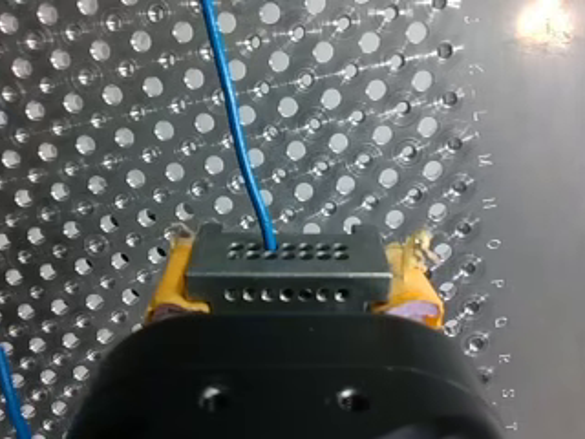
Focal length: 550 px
From the camera, how far is the spot at pixel column 393, row 202?
approximately 25.9cm
Where along the depth axis is the spot at pixel column 50, row 315, counting from the camera?
approximately 29.3cm
Measure how far the spot at pixel column 17, row 202 and the spot at pixel column 50, row 315 are from each other.
approximately 6.3cm
Can you tell how far the spot at pixel column 148, row 139 is from the camera?
approximately 26.2cm
Let me check the distance from the spot at pixel column 375, row 183 to the spot at pixel column 148, row 139.
approximately 11.0cm
Estimate how far from the lens the spot at pixel column 490, row 70 is.
approximately 24.0cm
Tell me the distance between the camera and the spot at pixel column 17, row 202.
approximately 27.8cm
Camera distance of the spot at pixel column 375, row 183?
approximately 25.8cm
